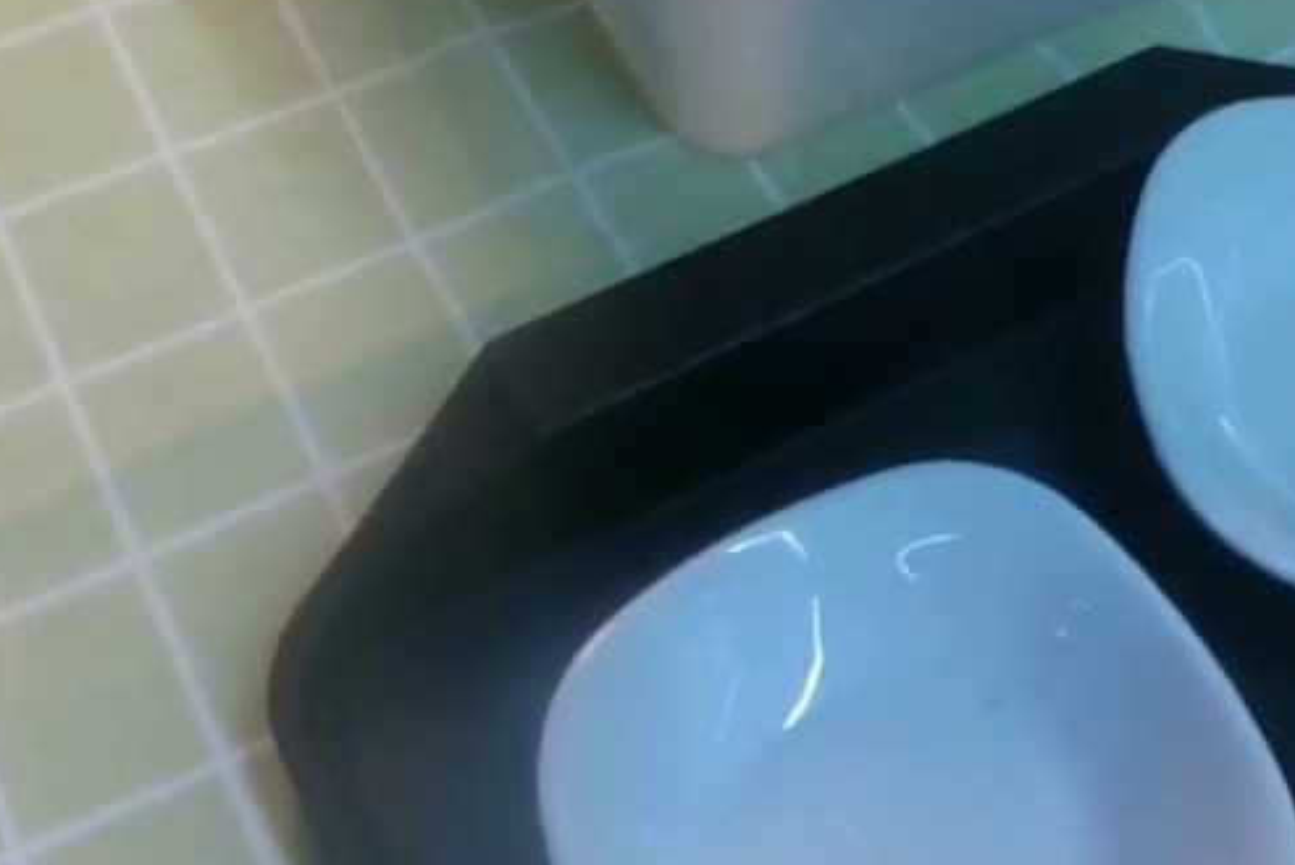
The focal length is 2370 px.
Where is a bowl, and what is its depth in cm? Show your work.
Pixel: (915, 800)
Edges: (542, 738), (1262, 738)
Span in the image = 1262 - 542 = 720 px
True span ~ 12.6 cm
Depth = focal length * true span / span in the image = 2370 * 12.6 / 720 = 41.5 cm
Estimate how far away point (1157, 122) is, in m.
0.500
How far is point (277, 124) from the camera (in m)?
0.513
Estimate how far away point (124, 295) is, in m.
0.486
